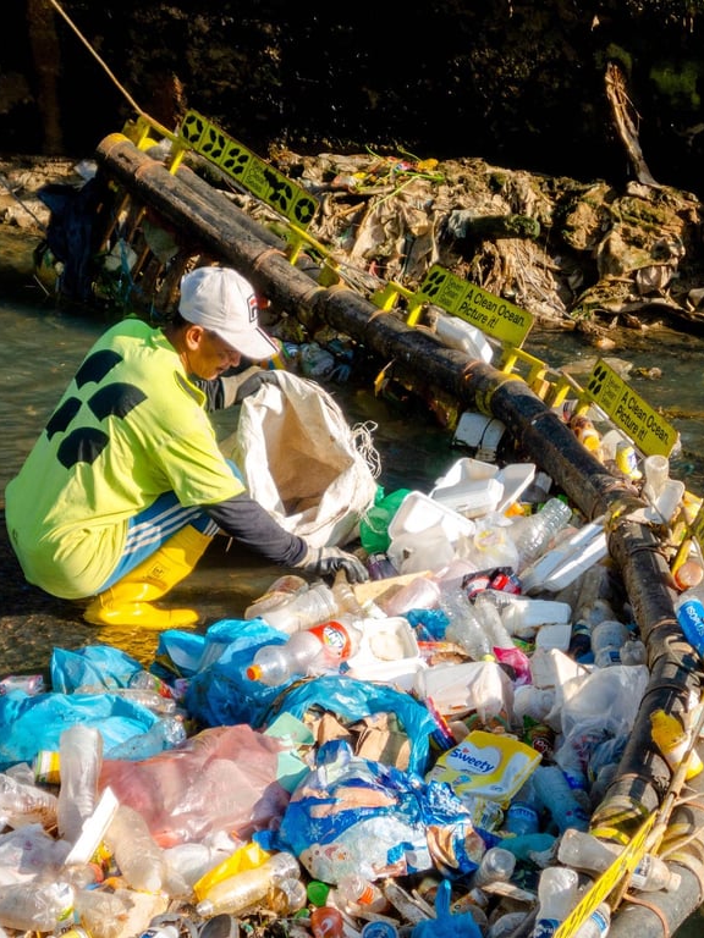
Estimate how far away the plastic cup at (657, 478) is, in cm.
551.6
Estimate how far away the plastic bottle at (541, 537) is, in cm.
560.2
